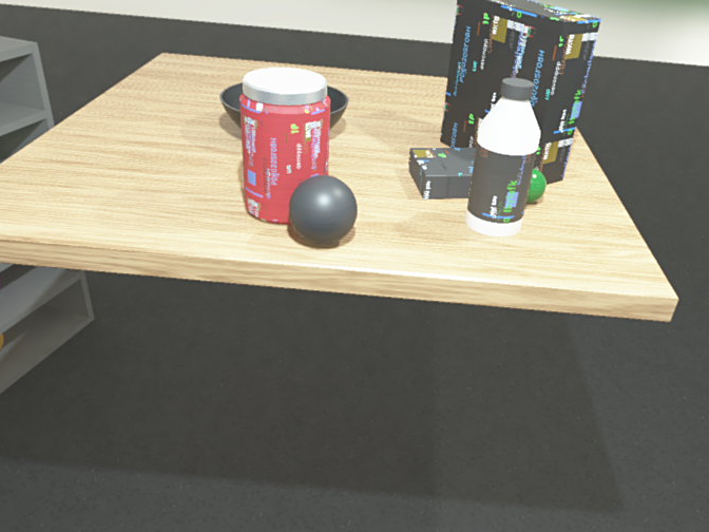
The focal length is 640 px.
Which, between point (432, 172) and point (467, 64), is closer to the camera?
point (432, 172)

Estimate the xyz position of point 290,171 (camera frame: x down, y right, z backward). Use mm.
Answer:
(-92, -62, -625)

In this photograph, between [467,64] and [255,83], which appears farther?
[467,64]

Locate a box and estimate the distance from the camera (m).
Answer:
[521,53], 0.723 m

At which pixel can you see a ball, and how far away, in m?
(323, 209), 0.588 m

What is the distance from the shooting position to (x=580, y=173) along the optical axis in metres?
0.819

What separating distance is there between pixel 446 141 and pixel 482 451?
842mm

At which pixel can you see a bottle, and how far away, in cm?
(503,163), 62.0 cm

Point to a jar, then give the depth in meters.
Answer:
[282, 137], 0.606 meters

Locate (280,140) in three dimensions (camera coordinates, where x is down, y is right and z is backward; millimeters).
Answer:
(-118, -70, -608)

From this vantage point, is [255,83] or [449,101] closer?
[255,83]

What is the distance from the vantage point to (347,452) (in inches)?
56.47

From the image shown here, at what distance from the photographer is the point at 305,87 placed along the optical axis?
0.601 meters

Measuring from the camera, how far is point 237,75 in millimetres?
1106

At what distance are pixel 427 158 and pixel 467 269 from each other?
20.0 centimetres

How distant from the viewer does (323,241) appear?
0.608 meters

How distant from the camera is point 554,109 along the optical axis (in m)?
0.721

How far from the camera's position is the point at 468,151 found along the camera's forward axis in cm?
78.2

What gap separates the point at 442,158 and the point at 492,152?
14.0 centimetres

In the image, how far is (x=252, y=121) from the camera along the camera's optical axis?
0.609m

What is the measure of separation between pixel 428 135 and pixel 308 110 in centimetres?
34.2
